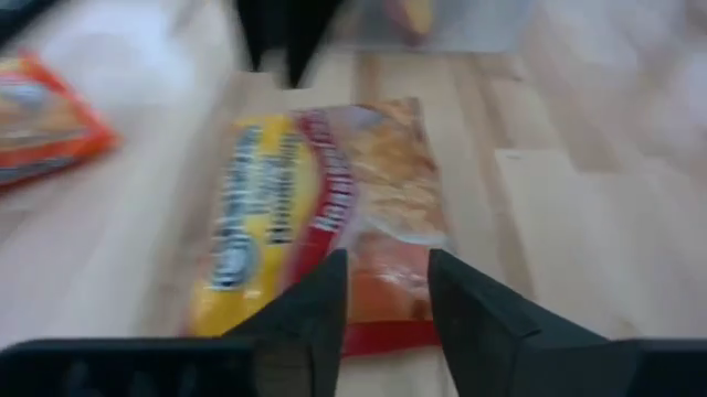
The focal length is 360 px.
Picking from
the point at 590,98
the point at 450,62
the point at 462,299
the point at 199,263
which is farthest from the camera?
the point at 450,62

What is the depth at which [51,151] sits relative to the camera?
21.0 centimetres

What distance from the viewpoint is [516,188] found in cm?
19.6

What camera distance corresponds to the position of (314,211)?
0.15 m

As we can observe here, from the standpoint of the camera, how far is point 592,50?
0.916ft

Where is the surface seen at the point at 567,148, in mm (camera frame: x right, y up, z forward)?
(127, 32, 214)

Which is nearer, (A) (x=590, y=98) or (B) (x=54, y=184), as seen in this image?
(B) (x=54, y=184)

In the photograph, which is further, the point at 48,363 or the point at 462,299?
the point at 462,299

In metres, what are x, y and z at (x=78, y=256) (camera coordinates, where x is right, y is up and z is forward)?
(-0.141, -0.028, 0.180)

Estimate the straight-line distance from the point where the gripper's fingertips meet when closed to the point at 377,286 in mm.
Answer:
28

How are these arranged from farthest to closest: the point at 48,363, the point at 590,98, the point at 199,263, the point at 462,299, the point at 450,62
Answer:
1. the point at 450,62
2. the point at 590,98
3. the point at 199,263
4. the point at 462,299
5. the point at 48,363

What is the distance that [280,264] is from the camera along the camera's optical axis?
13.8cm

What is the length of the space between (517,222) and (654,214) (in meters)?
0.07

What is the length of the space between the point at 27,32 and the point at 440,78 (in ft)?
1.25

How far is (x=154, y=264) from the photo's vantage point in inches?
6.91

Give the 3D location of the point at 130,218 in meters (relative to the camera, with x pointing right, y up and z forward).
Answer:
(-0.123, -0.009, 0.193)

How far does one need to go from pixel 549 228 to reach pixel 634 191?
0.193 ft

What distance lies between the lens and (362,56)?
283 millimetres

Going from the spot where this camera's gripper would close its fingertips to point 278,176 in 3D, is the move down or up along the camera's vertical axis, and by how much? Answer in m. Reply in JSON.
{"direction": "up", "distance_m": 0.030}

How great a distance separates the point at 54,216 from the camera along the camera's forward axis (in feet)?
0.64

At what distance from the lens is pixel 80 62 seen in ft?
0.97

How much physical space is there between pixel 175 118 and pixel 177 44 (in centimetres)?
10.6

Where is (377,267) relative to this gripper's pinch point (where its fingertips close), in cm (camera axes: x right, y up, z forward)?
(-0.2, -0.6, 2.8)

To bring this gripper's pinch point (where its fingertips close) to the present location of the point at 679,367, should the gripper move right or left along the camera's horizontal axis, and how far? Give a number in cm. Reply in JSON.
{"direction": "right", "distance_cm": 2.2}

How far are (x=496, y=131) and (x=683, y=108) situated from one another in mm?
128

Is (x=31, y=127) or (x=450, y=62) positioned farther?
(x=450, y=62)

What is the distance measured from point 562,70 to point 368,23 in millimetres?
149
